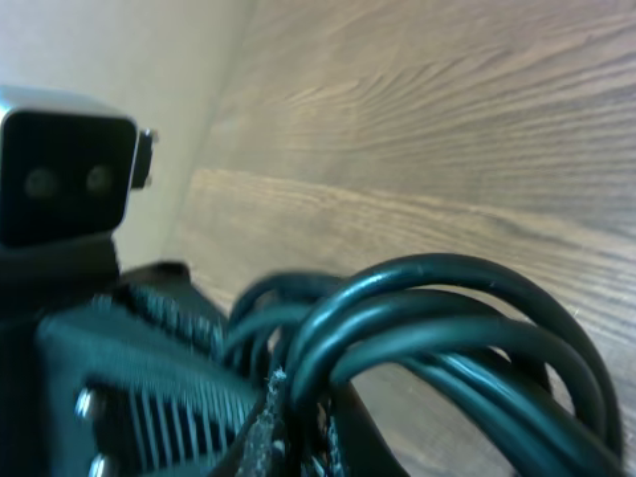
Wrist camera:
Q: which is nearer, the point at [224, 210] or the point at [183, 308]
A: the point at [183, 308]
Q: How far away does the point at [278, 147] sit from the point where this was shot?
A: about 0.57 m
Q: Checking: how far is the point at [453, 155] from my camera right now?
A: about 0.32 m
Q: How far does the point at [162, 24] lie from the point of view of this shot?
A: about 0.78 m
